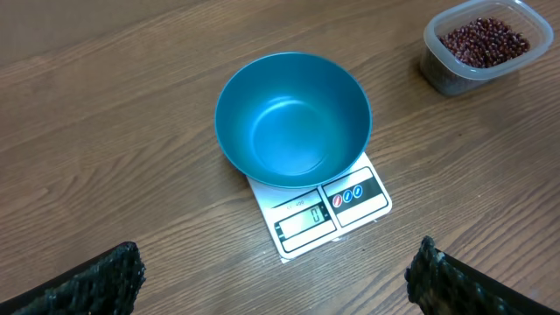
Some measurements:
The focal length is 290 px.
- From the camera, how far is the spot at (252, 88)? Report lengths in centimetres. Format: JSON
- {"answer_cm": 34.9}
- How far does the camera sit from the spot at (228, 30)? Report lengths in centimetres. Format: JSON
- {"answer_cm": 49.1}
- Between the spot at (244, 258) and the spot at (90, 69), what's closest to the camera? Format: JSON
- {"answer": "spot at (244, 258)"}
